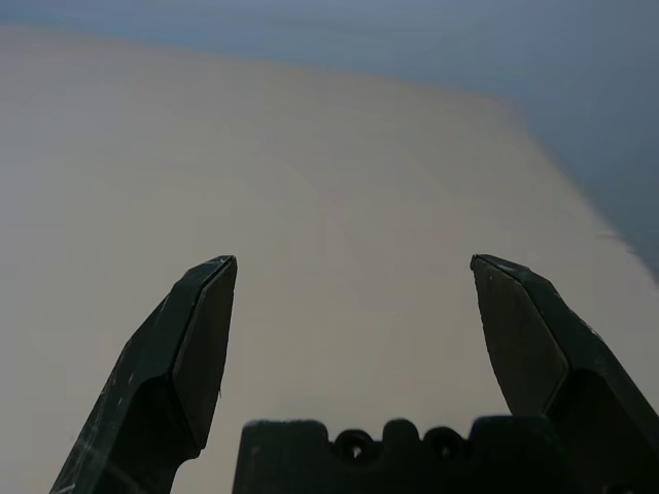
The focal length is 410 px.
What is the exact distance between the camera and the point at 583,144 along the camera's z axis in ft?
2.44

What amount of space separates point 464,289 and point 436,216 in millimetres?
113

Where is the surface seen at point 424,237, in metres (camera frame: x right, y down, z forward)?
(0.097, -0.008, 0.386)

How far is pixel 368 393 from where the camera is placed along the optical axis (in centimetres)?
23.9

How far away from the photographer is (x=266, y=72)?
0.64 meters

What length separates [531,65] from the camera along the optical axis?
670 millimetres

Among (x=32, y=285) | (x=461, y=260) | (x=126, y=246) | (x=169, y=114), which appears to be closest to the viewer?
(x=32, y=285)

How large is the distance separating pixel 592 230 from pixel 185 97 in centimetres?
53.6

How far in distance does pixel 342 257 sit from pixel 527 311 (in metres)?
0.26

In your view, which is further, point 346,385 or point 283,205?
point 283,205

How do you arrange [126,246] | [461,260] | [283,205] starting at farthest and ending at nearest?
[283,205], [461,260], [126,246]

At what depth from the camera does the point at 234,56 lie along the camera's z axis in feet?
2.17

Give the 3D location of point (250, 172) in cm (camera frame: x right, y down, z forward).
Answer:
(-7.8, -7.9, 43.7)

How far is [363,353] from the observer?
26.3 cm

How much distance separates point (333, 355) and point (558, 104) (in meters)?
0.68

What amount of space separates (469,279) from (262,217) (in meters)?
0.19

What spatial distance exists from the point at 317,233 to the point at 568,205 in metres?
0.32

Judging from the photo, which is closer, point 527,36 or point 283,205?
point 283,205

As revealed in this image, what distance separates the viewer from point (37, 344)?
0.795ft

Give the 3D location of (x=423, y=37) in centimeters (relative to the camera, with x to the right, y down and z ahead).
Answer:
(16.2, -33.7, 65.0)

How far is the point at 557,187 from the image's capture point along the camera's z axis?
0.51 m

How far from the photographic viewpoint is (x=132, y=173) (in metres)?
0.40

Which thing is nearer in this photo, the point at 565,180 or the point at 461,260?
the point at 461,260
